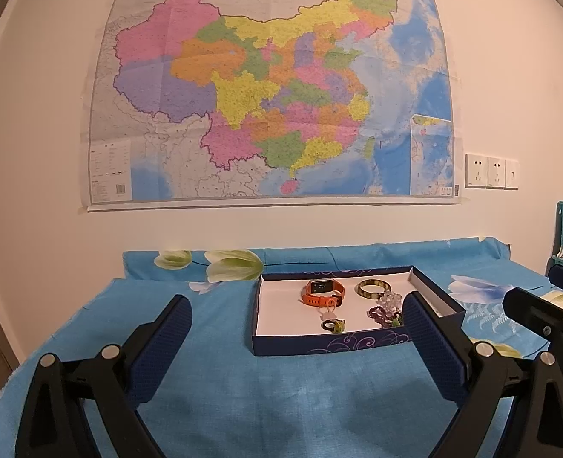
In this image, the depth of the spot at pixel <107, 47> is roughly 435 millimetres.
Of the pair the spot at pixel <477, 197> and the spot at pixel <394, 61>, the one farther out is the spot at pixel <477, 197>.
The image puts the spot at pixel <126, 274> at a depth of 534 millimetres.
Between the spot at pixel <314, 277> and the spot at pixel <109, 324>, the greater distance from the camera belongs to the spot at pixel <314, 277>.
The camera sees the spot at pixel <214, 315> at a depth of 379 millimetres.
